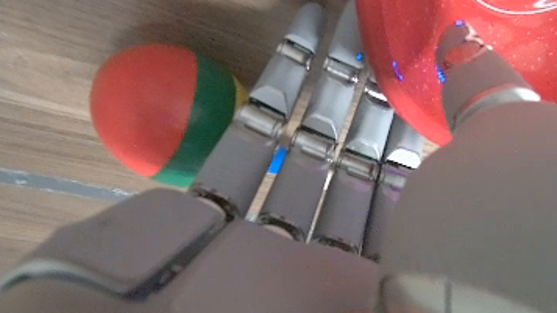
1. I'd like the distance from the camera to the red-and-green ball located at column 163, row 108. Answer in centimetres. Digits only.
14.4
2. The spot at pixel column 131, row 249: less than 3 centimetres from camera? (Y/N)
N
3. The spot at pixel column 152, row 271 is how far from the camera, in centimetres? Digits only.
6.4
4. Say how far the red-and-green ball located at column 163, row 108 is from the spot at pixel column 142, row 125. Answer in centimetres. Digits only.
1.0
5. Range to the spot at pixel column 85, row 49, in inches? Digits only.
7.3
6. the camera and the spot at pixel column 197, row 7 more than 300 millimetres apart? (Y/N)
N
